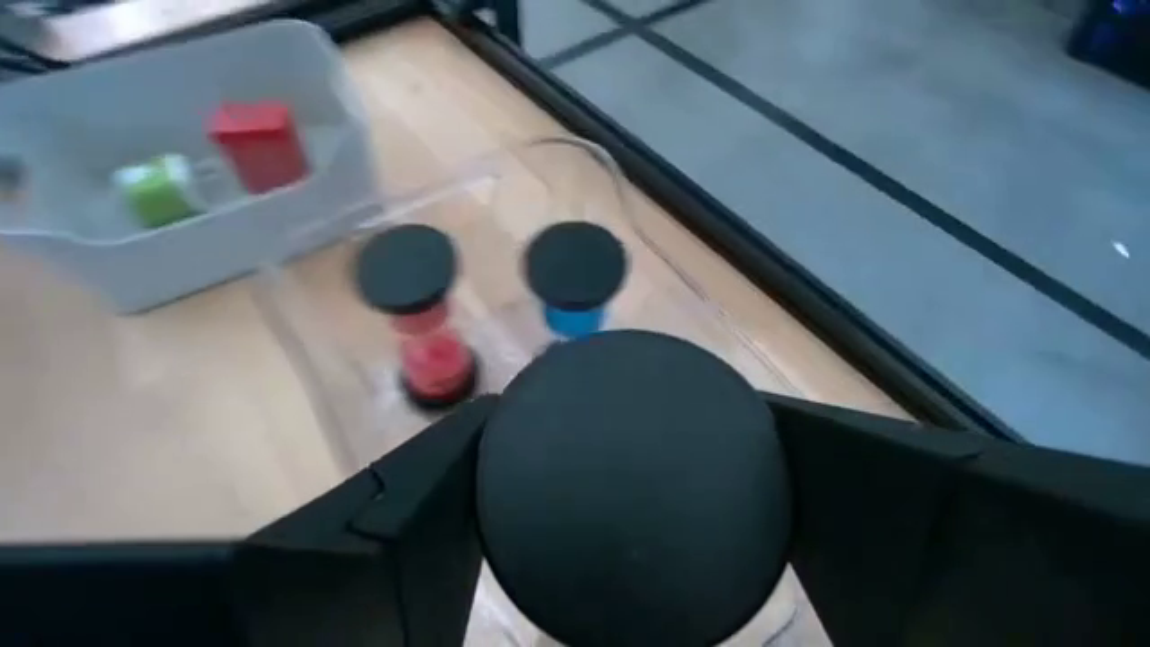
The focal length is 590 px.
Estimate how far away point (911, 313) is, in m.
1.422
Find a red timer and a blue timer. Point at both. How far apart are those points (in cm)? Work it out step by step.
Red timer: pixel (417, 320), depth ≈ 25.8 cm
Blue timer: pixel (575, 283), depth ≈ 24.4 cm
Offset across the image ≈ 7.1 cm
Depth offset = 25.8 - 24.4 = 1.4 cm
Total distance = sqrt(offset across the image^2 + depth offset^2) = sqrt(7.1^2 + 1.4^2) = 7.2 cm
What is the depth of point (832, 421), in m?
0.079
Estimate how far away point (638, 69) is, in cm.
196.9
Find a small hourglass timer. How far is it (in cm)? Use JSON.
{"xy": [633, 471], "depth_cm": 8.4}
